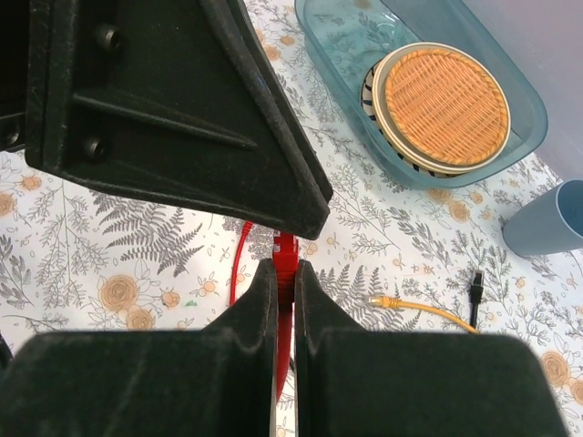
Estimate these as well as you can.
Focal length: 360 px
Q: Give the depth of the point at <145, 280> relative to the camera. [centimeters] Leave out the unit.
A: 40.2
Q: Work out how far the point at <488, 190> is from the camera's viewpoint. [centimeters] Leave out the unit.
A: 50.9
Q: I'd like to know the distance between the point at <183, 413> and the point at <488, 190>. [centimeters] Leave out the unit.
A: 56.4
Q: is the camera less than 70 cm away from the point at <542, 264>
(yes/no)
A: Yes
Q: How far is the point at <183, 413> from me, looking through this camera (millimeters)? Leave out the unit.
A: 30
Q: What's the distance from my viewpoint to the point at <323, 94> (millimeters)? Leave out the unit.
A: 525
